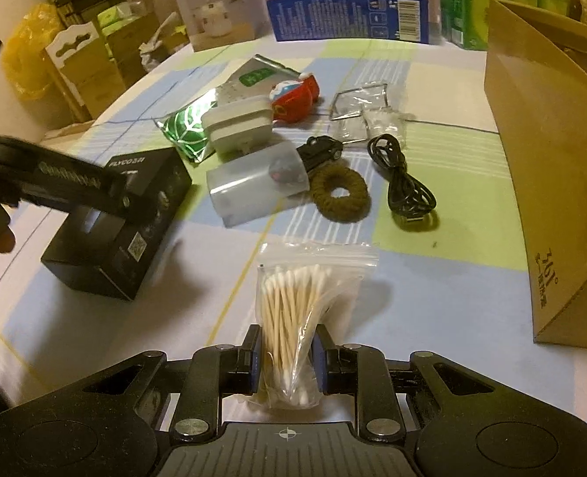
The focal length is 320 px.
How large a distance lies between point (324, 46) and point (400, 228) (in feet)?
1.369

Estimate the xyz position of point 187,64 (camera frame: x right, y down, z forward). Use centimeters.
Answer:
(-20.4, -34.3, 55.3)

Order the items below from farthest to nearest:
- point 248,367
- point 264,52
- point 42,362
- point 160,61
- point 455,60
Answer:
point 160,61 → point 264,52 → point 455,60 → point 42,362 → point 248,367

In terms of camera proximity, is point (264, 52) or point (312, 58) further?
point (264, 52)

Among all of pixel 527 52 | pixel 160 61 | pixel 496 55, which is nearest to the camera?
pixel 527 52

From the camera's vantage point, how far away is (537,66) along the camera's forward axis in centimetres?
15.1

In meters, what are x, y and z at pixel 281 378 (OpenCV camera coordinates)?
(-0.005, 0.056, 0.124)

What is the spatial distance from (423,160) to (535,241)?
0.124 meters

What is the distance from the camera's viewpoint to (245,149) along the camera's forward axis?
294 mm

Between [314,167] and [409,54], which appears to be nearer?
[314,167]

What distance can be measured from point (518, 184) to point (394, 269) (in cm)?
13.4

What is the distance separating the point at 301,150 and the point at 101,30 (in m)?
1.564

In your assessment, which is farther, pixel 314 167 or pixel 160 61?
pixel 160 61

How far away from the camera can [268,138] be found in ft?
0.979

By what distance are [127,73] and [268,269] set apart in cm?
126.4

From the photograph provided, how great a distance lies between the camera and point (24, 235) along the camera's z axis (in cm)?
30.9

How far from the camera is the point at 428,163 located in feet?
0.866

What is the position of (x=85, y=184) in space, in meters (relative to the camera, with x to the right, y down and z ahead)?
(-0.106, -0.029, 0.143)

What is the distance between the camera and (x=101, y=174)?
14.9 centimetres

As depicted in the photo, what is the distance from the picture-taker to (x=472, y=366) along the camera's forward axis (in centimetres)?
15.2

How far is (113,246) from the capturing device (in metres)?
0.194

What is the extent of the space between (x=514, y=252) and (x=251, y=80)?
319 mm

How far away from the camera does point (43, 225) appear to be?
1.017ft
